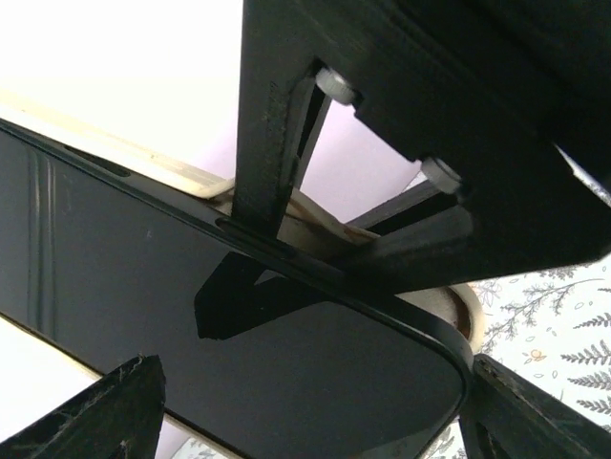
Determine whether the surface at <263, 210> or the surface at <109, 311> is closer to the camera. -> the surface at <263, 210>
depth of the surface at <274, 252> -> 8.6 cm
What depth would a depth sensor at the camera report for the surface at <149, 96>? -> 35.6 cm
How far into the scene is the surface at <115, 90>, counting from the camera? -> 34.1 cm
